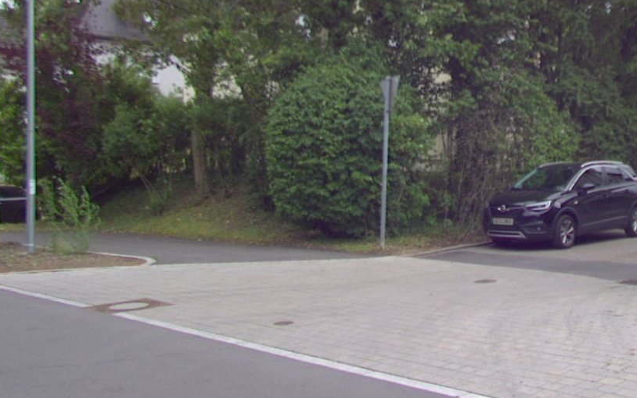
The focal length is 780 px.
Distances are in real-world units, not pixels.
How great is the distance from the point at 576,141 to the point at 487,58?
9.34ft

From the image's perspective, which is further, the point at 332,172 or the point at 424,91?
the point at 424,91

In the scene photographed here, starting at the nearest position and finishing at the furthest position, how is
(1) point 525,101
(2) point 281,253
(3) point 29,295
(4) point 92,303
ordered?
(4) point 92,303 → (3) point 29,295 → (2) point 281,253 → (1) point 525,101

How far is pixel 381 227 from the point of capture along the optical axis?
15469 mm

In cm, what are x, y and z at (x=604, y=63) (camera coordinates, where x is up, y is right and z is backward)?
(336, 721, -1866)

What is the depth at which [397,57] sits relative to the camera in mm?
16075

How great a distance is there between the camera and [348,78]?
609 inches

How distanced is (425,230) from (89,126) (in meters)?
12.0

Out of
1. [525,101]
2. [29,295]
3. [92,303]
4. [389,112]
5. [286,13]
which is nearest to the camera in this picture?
[92,303]

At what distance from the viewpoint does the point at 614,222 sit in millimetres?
14757

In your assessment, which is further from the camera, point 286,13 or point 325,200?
point 286,13

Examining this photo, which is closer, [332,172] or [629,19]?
[332,172]

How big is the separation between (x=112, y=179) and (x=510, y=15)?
1533 centimetres

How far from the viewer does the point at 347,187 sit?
49.5ft

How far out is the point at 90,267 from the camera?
14387 millimetres

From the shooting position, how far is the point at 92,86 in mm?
25250

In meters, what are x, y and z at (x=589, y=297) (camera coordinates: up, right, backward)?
(-1.16, 3.23, -8.92)

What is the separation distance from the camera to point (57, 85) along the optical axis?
24368 millimetres

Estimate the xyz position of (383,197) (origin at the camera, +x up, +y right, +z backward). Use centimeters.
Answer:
(3, 128, -1503)

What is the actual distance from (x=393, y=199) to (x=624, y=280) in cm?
553

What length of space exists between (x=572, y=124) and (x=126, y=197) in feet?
48.5

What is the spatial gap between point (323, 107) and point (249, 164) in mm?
5437

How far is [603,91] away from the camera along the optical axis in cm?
1825
